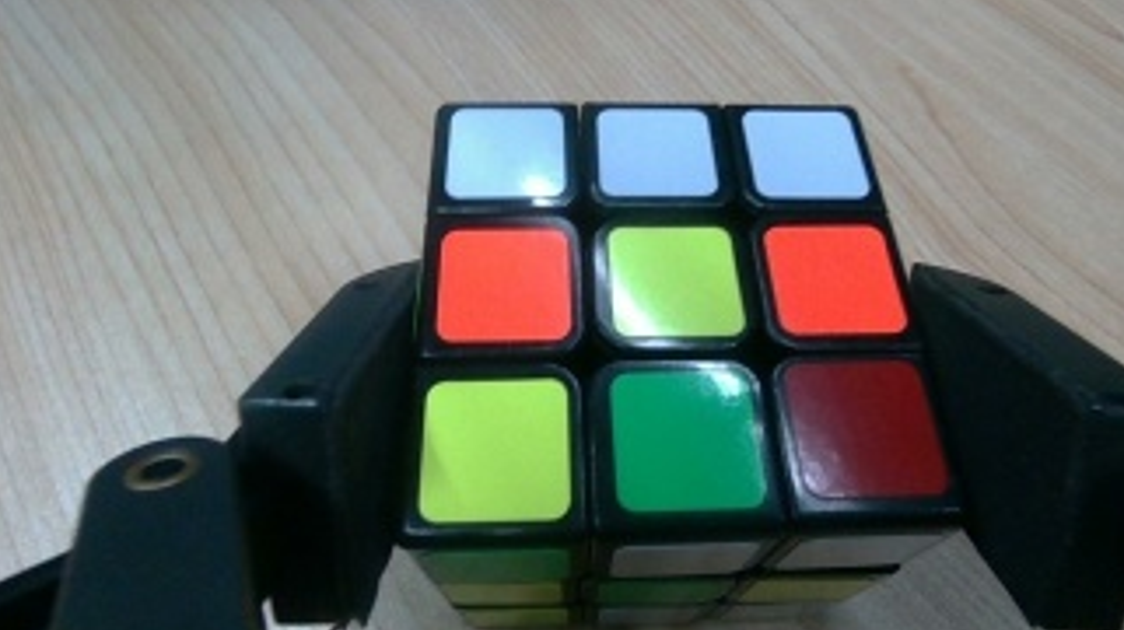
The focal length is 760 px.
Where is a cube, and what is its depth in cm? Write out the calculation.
Location: (674, 337)
Opposite edges: (421, 365), (922, 365)
Apparent span = 922 - 421 = 501 px
Actual span: about 4.8 cm
Depth = focal length * actual span / apparent span = 760 * 4.8 / 501 = 7.3 cm
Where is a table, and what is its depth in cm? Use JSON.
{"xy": [113, 127], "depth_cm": 16.8}
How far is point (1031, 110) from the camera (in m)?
0.180
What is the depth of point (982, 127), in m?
0.177
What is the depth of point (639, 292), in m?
0.076
